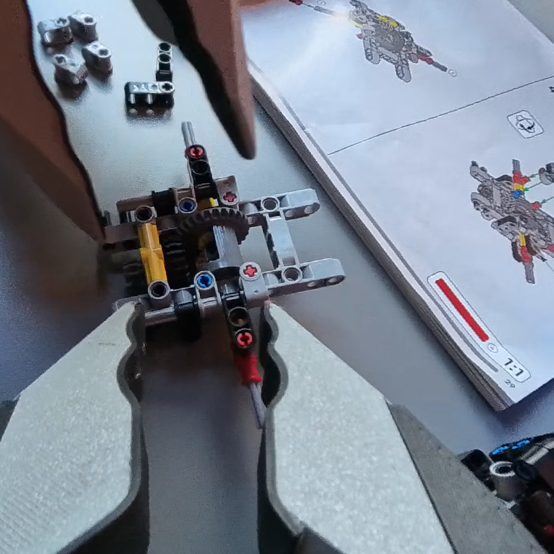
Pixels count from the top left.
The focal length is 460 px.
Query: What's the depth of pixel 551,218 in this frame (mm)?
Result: Roughly 253 mm
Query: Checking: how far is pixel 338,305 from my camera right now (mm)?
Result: Roughly 198 mm
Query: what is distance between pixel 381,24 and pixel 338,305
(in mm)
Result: Roughly 183 mm
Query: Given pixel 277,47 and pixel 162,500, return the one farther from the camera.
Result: Pixel 277,47
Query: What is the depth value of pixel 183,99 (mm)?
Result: Roughly 238 mm
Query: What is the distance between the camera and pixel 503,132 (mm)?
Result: Roughly 279 mm
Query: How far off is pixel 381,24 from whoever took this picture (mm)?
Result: Roughly 299 mm
